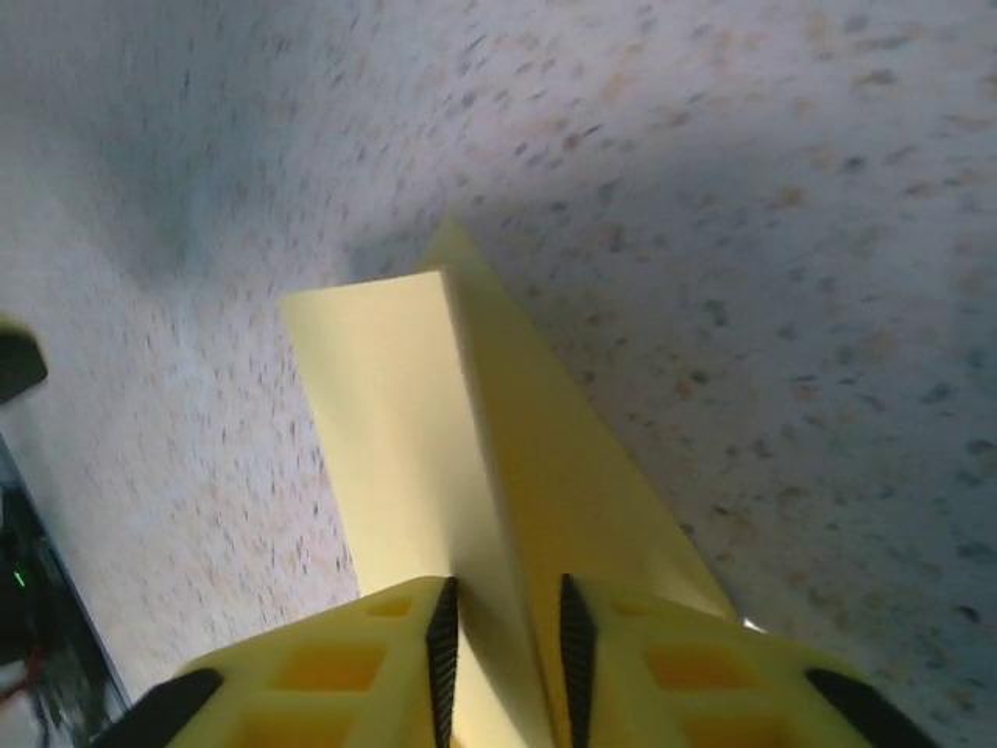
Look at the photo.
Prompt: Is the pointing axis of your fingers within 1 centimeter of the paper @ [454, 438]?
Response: no

